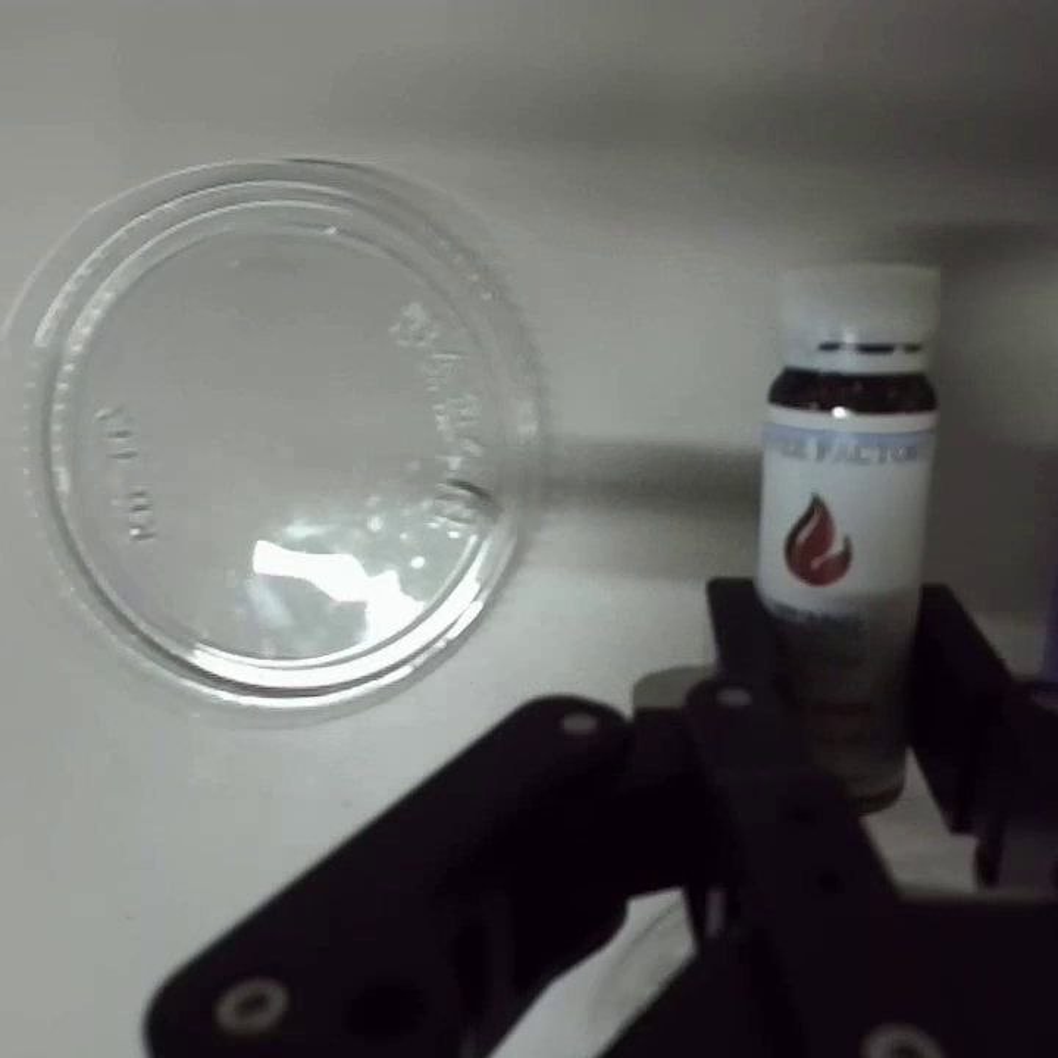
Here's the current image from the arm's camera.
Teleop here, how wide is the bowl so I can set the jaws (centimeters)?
roughly 11.9 cm
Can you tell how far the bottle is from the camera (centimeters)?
roughly 14.9 cm
